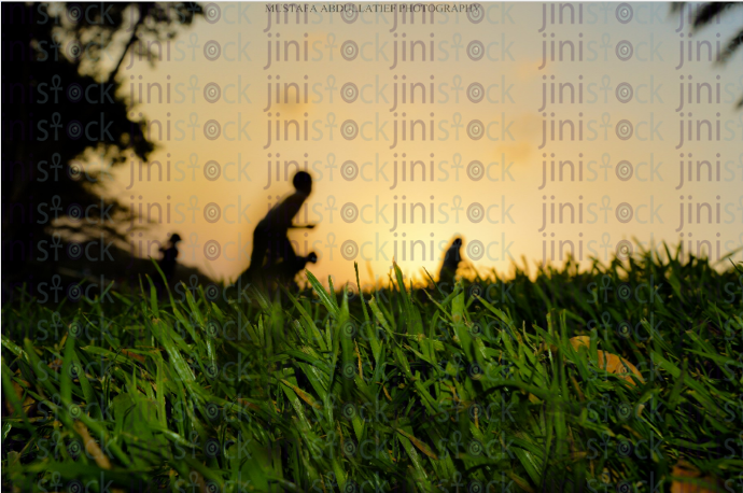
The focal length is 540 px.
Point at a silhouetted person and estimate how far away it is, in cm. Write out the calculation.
Location: (278, 230)
Endpoints: (253, 280), (307, 173)
Size in pixels = sqrt((307 - 253)^2 + (280 - 173)^2) = 120 px
Actual size: about 105.0 cm
Depth = focal length * actual size / size in pixels = 540 * 105.0 / 120 = 472.5 cm
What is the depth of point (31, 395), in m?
1.815
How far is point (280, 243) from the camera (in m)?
4.746
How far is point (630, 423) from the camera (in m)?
1.530
